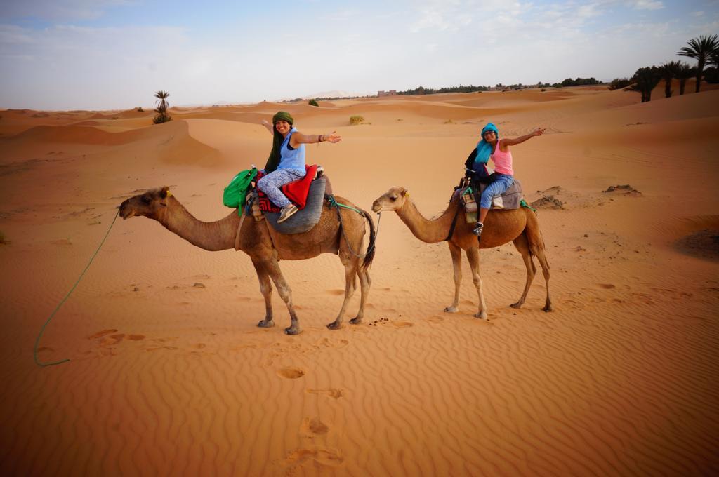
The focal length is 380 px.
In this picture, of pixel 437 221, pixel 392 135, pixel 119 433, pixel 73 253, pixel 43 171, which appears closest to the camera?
pixel 119 433

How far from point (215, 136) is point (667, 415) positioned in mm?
28959

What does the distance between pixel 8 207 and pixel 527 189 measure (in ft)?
75.8

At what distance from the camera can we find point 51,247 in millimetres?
11852

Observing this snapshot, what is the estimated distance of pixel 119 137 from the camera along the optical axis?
113 feet

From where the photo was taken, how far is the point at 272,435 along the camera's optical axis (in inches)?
162

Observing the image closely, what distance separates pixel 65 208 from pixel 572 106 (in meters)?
46.1

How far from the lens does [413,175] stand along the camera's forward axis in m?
19.2

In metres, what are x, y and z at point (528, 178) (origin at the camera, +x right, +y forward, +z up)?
(7.99, 17.95, 2.84)

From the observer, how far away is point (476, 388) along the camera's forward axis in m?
4.99

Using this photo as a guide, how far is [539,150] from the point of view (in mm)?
21266

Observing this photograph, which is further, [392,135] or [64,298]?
[392,135]

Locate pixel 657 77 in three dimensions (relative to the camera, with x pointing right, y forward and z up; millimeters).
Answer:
(29185, 37156, 15778)

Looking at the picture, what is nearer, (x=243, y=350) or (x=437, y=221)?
(x=243, y=350)

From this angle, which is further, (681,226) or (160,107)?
(160,107)

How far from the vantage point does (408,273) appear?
988 cm

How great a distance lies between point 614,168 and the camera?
18078mm

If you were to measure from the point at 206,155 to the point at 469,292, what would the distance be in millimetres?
20580

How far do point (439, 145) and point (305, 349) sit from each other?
746 inches

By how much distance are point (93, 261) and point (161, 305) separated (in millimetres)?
4493

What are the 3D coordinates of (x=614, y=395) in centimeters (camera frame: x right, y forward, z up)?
(321, 478, -199)

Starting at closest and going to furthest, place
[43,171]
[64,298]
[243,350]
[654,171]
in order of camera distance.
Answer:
[243,350] < [64,298] < [654,171] < [43,171]

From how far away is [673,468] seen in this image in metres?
3.78
